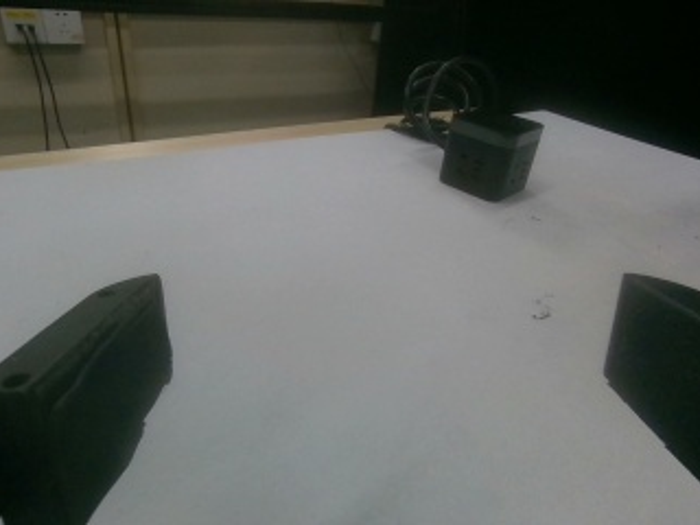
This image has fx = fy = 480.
Length of the straight line joining the spot at pixel column 434, row 305 and the spot at pixel column 421, row 213?
A: 11.3 cm
B: 5.7 cm
Answer: A: 11.3 cm
Depth comparison between the spot at pixel column 397, row 311 and the spot at pixel column 648, row 219: which is farther?
A: the spot at pixel column 648, row 219
B: the spot at pixel column 397, row 311
Answer: A: the spot at pixel column 648, row 219
camera to the spot at pixel column 488, row 25 distance pls
A: 202.6 cm
B: 107.3 cm
Answer: B: 107.3 cm
Which is farther away in this picture, the spot at pixel column 421, row 213 or the spot at pixel column 434, row 305?
A: the spot at pixel column 421, row 213
B: the spot at pixel column 434, row 305
Answer: A: the spot at pixel column 421, row 213
is the spot at pixel column 154, row 265 closer than 58 cm to the camera
A: Yes
B: No
Answer: A: Yes
Could you estimate how far the spot at pixel column 488, row 296 is from the camera?
A: 27.4 cm
B: 15.8 cm
Answer: A: 27.4 cm
Give me the direct distance from the spot at pixel column 488, row 296 to the spot at pixel column 488, row 25.
A: 214.1 cm
B: 46.7 cm
C: 458.2 cm
D: 100.0 cm
Answer: D: 100.0 cm
